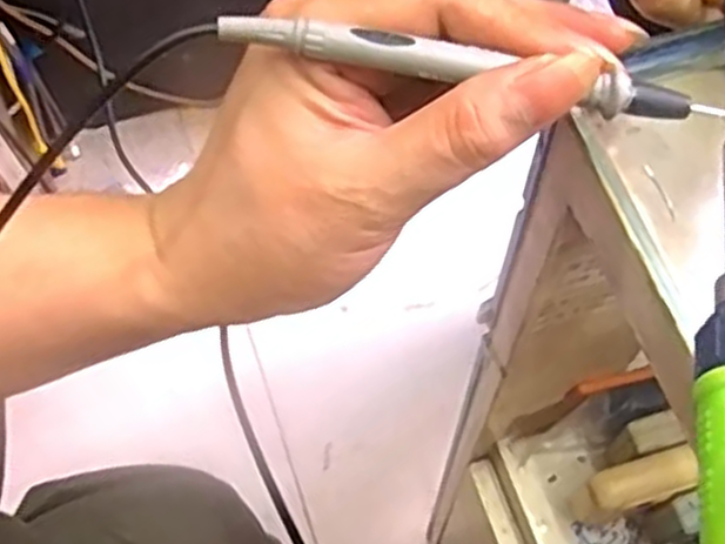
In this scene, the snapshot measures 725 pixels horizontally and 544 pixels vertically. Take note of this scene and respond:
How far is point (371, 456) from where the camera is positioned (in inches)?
44.55

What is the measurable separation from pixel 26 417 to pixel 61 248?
3.148 ft

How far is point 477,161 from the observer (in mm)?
237

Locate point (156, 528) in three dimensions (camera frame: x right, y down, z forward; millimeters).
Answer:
(-117, 146, 520)

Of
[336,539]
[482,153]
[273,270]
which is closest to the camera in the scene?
[482,153]

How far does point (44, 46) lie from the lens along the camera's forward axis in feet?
3.839

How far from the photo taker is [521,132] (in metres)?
0.234

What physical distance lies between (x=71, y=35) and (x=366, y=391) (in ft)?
1.937

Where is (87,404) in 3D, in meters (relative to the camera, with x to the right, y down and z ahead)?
(-0.352, 0.171, 1.178)

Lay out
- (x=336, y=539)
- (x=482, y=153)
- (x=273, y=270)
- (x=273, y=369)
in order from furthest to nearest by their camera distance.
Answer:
1. (x=273, y=369)
2. (x=336, y=539)
3. (x=273, y=270)
4. (x=482, y=153)

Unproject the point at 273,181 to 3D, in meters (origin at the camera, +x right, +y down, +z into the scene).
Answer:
(-0.025, -0.025, 0.251)

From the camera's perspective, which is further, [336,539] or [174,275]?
[336,539]

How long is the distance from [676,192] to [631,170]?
1.6cm

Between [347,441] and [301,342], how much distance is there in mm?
165

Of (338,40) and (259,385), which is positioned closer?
(338,40)

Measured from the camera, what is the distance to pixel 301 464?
3.690ft

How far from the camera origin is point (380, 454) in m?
1.132

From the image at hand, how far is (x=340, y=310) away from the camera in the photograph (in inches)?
48.97

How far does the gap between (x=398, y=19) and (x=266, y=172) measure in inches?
2.17

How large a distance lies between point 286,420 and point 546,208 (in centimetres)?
88.1

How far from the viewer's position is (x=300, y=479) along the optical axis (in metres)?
1.119

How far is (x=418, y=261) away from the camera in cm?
125.4

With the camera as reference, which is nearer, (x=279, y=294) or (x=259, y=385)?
(x=279, y=294)
